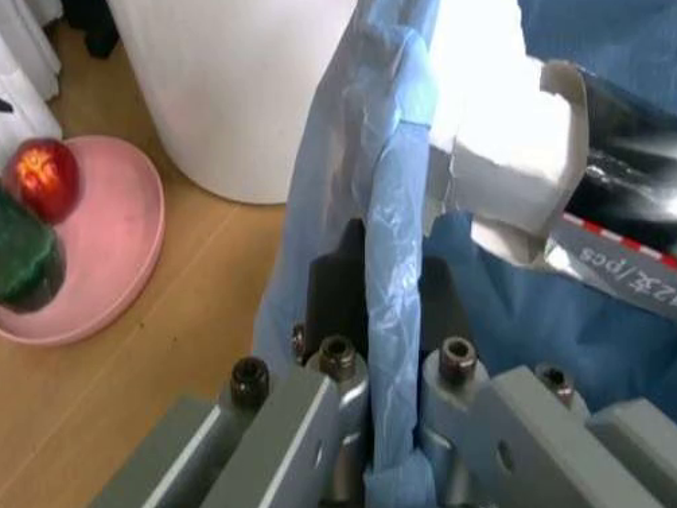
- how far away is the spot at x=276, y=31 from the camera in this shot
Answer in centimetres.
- 37.9cm
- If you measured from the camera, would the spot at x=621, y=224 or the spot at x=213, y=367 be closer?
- The spot at x=621, y=224
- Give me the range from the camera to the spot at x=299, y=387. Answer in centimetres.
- 8.2cm
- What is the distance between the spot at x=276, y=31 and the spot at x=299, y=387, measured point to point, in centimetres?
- 34.4cm
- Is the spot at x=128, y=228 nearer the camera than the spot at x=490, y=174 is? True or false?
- False
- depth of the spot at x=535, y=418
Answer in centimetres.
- 7.1cm
